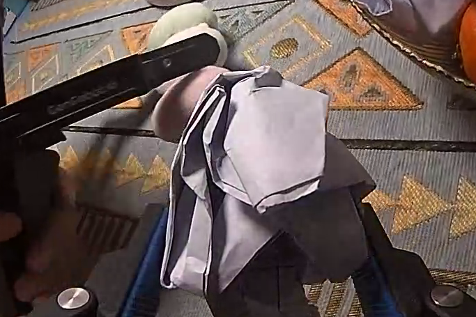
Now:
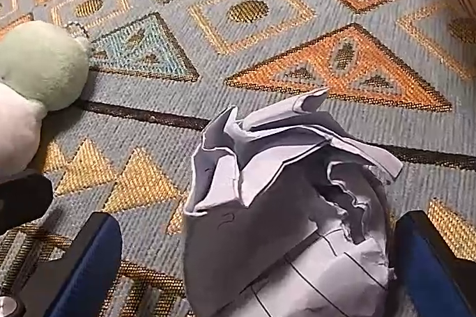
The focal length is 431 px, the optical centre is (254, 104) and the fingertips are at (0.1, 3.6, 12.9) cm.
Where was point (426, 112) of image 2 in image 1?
[405, 111]
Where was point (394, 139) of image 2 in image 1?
[382, 134]
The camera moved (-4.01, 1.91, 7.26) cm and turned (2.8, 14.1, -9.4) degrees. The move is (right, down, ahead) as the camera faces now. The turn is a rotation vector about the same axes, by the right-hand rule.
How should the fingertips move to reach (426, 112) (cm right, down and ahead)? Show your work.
In image 1: (405, 111)
Lens distortion: noticeable, but triangulation still works here
Without the rotation = (405, 111) rotated by (-2.8, -14.1, 9.4) degrees = (289, 146)
Parallax in x = 289 − 426 = -137 px
Pixels from centre = 289 − 254 = 35 px
Depth = (focal length × move right − pixels from centre × move ahead) / parallax = (431 × (-4.01) − 35 × 7.26) / (-137) = (-1728.31 − 254.1) / (-137) = -1982.41 / (-137) = 14.5 cm
Right of the camera ≈ 6.1 cm
Down from the camera ≈ 0.3 cm
From the fingertips = (right, down, depth) − fingertips = (6.1, 0.3, 14.5) − (0.1, 3.6, 12.9) = (6.0, -3.3, 1.6) cm
Would the fingertips close on that exact spot? no
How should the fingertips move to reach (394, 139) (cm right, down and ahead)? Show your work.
In image 1: (382, 134)
Lens distortion: small
Without the rotation = (382, 134) rotated by (-2.8, -14.1, 9.4) degrees = (265, 165)
Parallax in x = 265 − 394 = -129 px
Pixels from centre = 265 − 254 = 11 px
Depth = (focal length × move right − pixels from centre × move ahead) / parallax = (431 × (-4.01) − 11 × 7.26) / (-129) = (-1728.31 − 79.86) / (-129) = -1808.17 / (-129) = 14.0 cm
Right of the camera ≈ 4.7 cm
Down from the camera ≈ 1.2 cm
From the fingertips = (right, down, depth) − fingertips = (4.7, 1.2, 14.0) − (0.1, 3.6, 12.9) = (4.6, -2.4, 1.1) cm
Would the fingertips close on that exact spot? no
